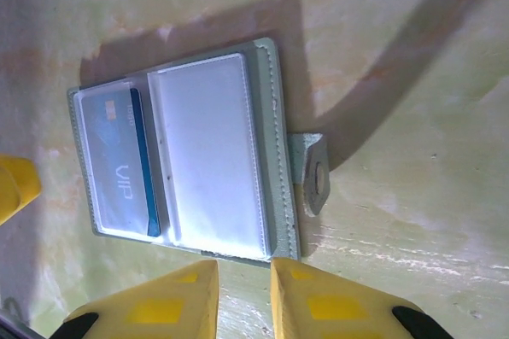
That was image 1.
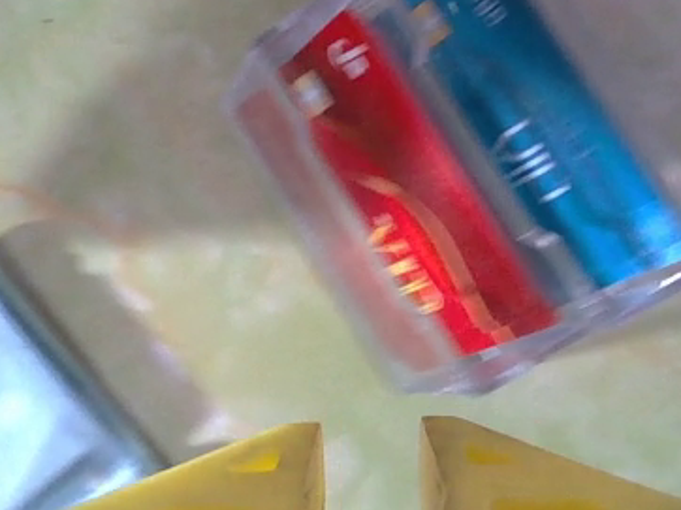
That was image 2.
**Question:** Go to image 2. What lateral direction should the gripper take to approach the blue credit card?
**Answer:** right

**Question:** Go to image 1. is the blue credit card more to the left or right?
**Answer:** left

